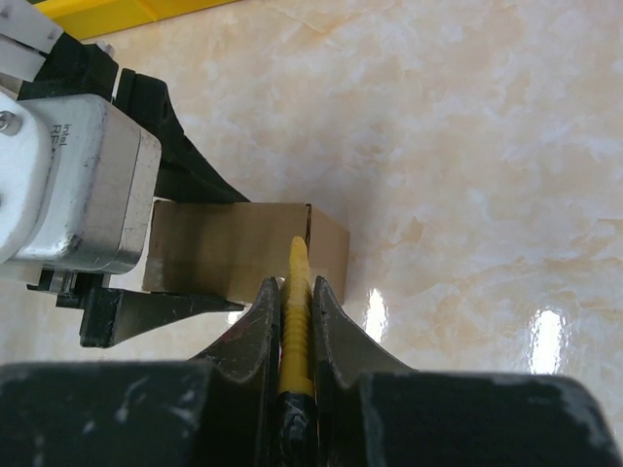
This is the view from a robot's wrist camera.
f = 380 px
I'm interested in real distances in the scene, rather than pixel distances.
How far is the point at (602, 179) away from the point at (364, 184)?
I'd say 167 mm.
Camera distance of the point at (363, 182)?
Roughly 315 mm.
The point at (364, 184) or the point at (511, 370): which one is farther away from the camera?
The point at (364, 184) is more distant.
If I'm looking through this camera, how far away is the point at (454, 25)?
The point at (454, 25) sits about 310 mm away.
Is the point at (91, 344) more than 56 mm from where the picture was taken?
Yes
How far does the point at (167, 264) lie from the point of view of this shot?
The point at (167, 264) sits about 241 mm away.
